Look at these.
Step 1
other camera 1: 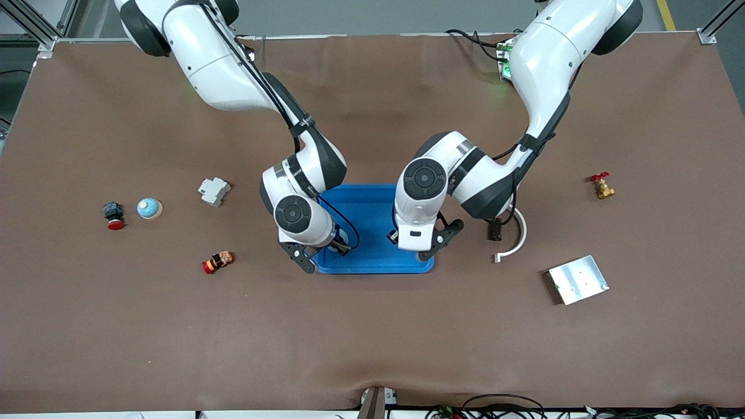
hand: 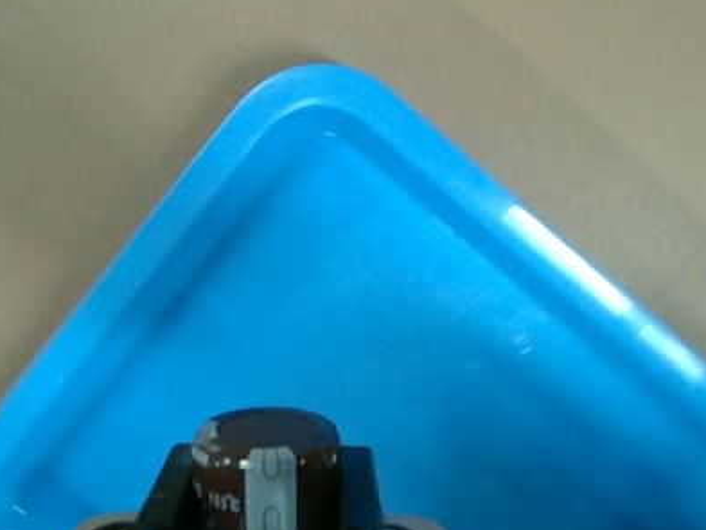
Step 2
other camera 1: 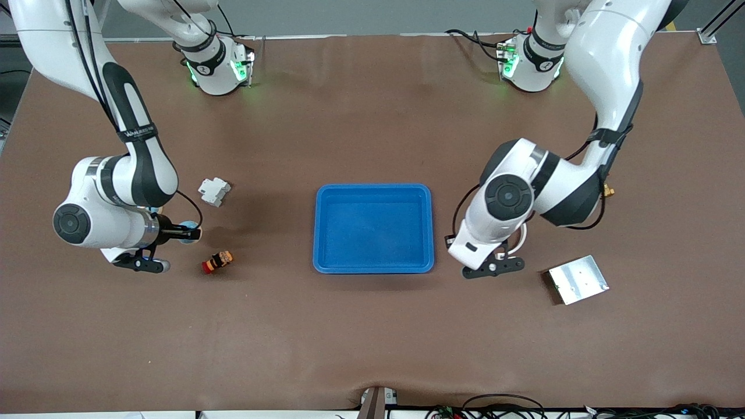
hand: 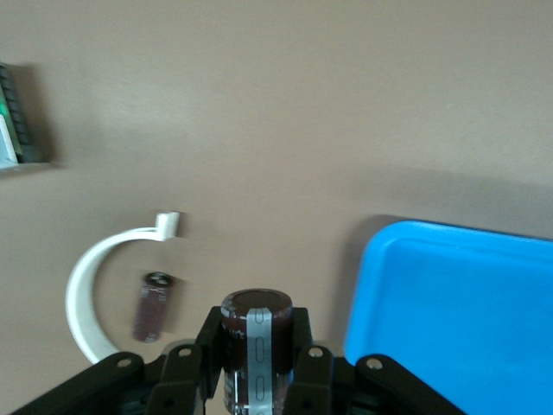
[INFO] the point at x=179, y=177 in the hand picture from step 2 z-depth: 0.32 meters
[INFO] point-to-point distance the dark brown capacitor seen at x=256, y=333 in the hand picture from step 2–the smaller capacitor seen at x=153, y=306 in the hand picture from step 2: 0.22 meters
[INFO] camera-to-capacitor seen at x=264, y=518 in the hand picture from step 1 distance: 0.13 meters
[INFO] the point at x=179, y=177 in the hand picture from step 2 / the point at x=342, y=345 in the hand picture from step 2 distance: 0.23 meters
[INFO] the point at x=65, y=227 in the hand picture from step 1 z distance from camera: 0.27 meters
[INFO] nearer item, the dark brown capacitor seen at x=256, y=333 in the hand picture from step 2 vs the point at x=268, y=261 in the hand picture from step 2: the dark brown capacitor seen at x=256, y=333 in the hand picture from step 2
